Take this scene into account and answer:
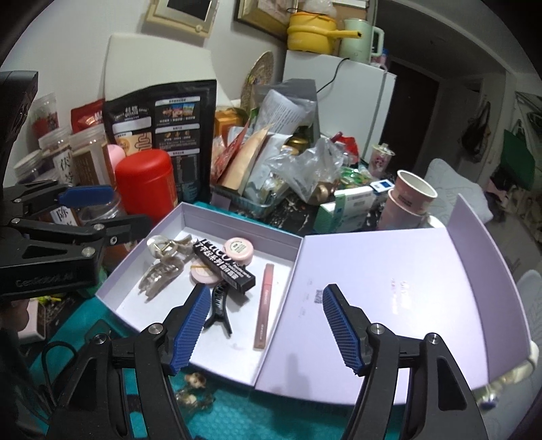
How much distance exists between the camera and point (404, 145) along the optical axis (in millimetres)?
2780

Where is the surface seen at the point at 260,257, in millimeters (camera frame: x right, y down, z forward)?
(-11, 45, 347)

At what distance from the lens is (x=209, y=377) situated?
19.7 cm

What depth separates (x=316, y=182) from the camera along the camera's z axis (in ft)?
1.288

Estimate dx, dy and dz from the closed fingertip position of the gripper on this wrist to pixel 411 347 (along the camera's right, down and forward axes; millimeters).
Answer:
(61, 13, -66)

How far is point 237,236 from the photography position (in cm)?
35.4

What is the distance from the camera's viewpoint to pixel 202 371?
7.06 inches

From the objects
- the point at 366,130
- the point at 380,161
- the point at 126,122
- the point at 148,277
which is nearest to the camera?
the point at 148,277

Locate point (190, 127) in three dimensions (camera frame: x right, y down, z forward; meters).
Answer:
(-0.142, -0.193, 0.335)

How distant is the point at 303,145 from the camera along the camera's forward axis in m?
0.526

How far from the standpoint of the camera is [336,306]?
94 millimetres

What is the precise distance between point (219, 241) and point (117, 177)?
0.210 meters

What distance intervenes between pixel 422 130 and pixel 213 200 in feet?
12.175

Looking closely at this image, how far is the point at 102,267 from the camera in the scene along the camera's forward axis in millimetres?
261

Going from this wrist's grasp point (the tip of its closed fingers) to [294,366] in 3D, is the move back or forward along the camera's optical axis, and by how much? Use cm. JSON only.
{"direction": "forward", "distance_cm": 3.1}

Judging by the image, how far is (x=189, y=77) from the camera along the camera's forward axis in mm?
422

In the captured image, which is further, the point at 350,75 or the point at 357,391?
the point at 350,75

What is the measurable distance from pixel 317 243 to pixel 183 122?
1.049 feet

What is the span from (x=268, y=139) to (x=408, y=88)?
361.8cm

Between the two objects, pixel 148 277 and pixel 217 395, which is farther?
pixel 148 277

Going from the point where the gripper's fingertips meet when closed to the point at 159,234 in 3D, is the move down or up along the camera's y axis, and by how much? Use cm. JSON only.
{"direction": "up", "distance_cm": 3.1}

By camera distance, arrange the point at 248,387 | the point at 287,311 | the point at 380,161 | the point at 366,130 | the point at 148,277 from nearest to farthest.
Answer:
the point at 248,387, the point at 287,311, the point at 148,277, the point at 380,161, the point at 366,130

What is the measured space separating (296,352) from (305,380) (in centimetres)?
3.1

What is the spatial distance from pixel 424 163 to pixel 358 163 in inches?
114.14

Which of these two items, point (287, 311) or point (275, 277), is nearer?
point (287, 311)

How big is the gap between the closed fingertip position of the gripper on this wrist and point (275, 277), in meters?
0.194

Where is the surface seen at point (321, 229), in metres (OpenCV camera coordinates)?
(0.108, -0.003, 0.401)
